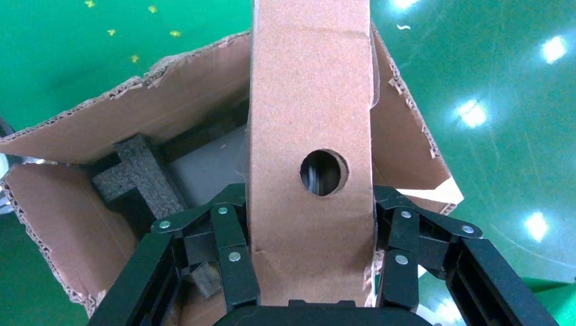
Give me the depth of the black foam bars located at (132, 173). I need it in m. Reply in plain English.
Answer: The black foam bars located at (132, 173) have a depth from the camera of 0.421 metres.
In this picture, how far from the camera is the surface at (34, 131)? I need it in m. Reply in plain English.
Answer: The distance from the camera to the surface at (34, 131) is 0.274 metres.
Pick the nearer of the surface at (542, 250) and the surface at (159, 84). Reply in plain English.
Answer: Between the surface at (542, 250) and the surface at (159, 84), the one that comes first in depth is the surface at (159, 84).
How far does the surface at (545, 167) sit from the black foam bars located at (132, 173)? I need it in m. Reply in plain English.
Answer: The direct distance between the black foam bars located at (132, 173) and the surface at (545, 167) works out to 0.860 metres.
From the camera, how far is the surface at (133, 216)? I need it in m. Reply in plain English.
Answer: The camera's distance to the surface at (133, 216) comes out to 0.477 metres.
distance from camera to the surface at (545, 167)? I need it in m. Reply in plain English.
Answer: From the lens, the surface at (545, 167) is about 0.682 metres away.
Please tell me the depth of the surface at (6, 242) as seen from the camera. I need it in m. Reply in plain English.
Answer: Looking through the camera, the surface at (6, 242) is about 0.469 metres away.
